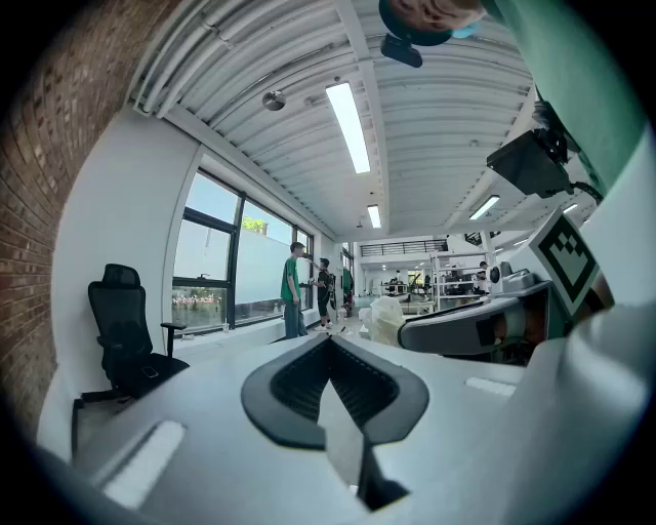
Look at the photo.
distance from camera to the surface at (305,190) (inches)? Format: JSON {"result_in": 112.5}
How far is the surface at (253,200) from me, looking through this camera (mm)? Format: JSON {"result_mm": 2512}
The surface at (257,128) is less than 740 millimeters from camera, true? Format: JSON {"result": false}
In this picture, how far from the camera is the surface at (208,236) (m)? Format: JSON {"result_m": 1.759}
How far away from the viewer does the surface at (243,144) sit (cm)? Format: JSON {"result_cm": 163.7}
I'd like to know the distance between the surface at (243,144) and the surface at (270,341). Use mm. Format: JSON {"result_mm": 2988}
